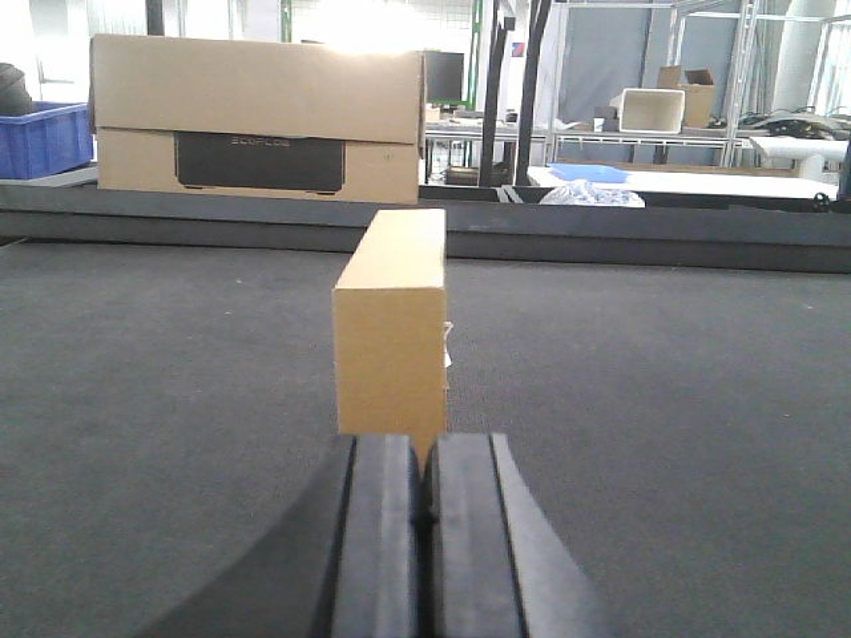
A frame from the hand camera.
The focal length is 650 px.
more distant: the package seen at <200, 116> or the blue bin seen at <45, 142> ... blue bin
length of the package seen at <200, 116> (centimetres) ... 47.4
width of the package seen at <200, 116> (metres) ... 0.213
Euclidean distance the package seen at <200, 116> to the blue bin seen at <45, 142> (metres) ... 0.952
